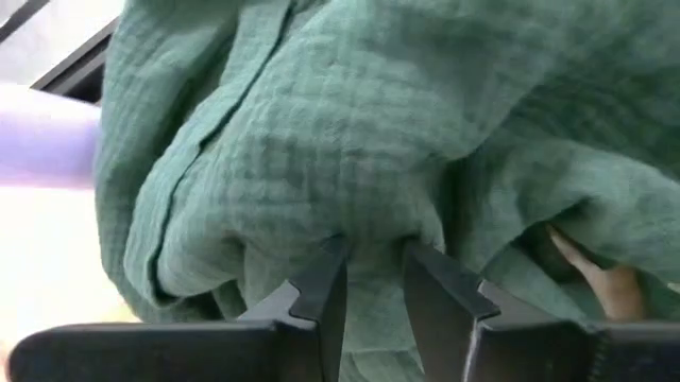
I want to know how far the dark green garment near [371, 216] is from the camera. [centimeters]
9.9 cm
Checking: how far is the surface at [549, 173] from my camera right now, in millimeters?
104 mm
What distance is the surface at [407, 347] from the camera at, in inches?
4.5 in
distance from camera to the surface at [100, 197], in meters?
0.163 m
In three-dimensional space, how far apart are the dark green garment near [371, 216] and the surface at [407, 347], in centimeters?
4.9 cm
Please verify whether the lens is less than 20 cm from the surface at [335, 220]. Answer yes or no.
yes
